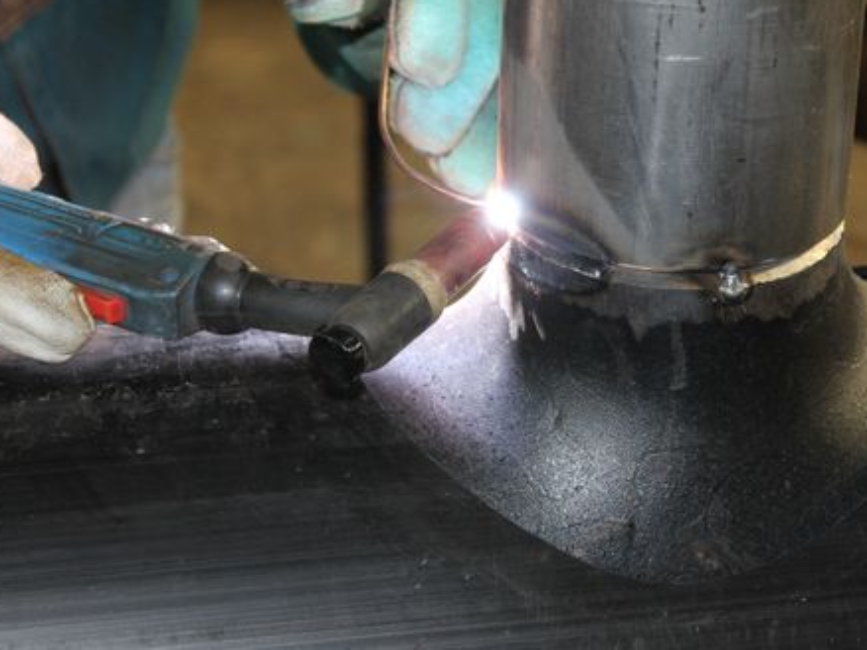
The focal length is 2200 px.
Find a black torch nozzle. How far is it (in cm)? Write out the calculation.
Location: (400, 304)
Edge pixels: (317, 377), (489, 224)
Apparent span = √((489 - 317)² + (377 - 224)²) = 230 px
Physical span ≈ 8.3 cm
Distance = focal length × physical span / apparent span = 2200 × 8.3 / 230 = 79.4 cm
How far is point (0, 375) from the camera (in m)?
0.846
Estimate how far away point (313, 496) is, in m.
0.794
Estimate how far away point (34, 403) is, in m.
0.826
